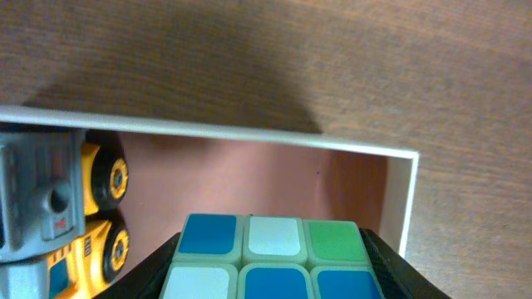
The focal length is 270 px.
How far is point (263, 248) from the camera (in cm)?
7.7
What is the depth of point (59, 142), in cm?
10.8
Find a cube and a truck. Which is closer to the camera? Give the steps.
Cube: at (274, 233), depth ≈ 8.2 cm
Truck: at (65, 174), depth ≈ 11.1 cm
Comparison: 8.2 < 11.1
Closer: cube
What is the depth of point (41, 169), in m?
0.10
